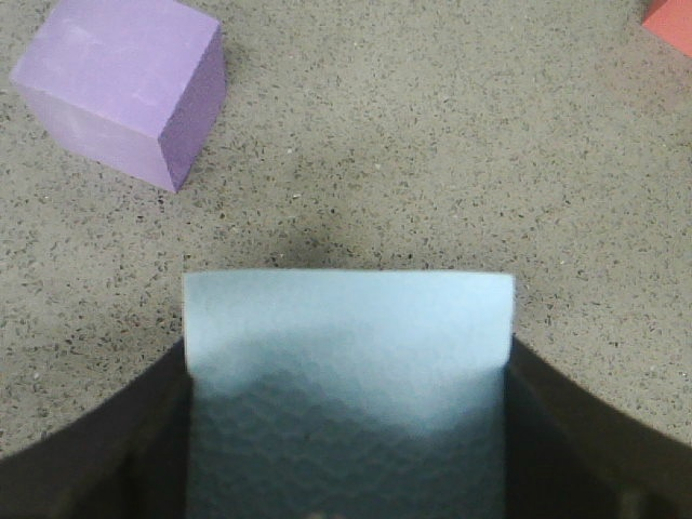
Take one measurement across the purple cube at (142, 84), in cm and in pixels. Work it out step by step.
True size ≈ 8.2 cm
Edges: (34, 37), (215, 116)
Size in pixels = √((215 − 34)² + (116 − 37)²) = 197 px
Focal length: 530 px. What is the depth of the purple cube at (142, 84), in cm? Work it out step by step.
Depth = focal length × true size ÷ size in pixels = 530 × 8.2 ÷ 197 = 22.1 cm
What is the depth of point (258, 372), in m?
0.092
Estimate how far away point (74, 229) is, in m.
0.245
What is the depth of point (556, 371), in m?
0.093
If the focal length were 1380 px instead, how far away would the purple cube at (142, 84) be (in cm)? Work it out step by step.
Depth = focal length × true size ÷ size in pixels = 1380 × 8.2 ÷ 197 = 57.4 cm
